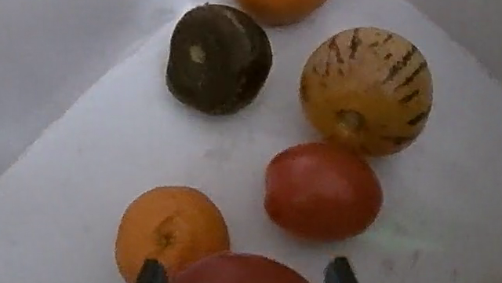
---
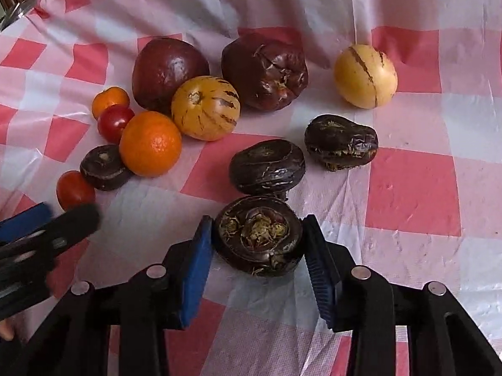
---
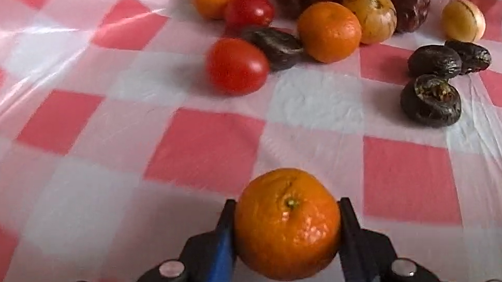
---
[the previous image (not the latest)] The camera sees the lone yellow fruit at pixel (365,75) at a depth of 5.7 in.
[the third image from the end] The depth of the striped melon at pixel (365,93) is 5.9 in.
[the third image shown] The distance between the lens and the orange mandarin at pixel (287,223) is 3.7 in.
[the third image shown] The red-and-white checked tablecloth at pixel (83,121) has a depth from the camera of 6.8 in.
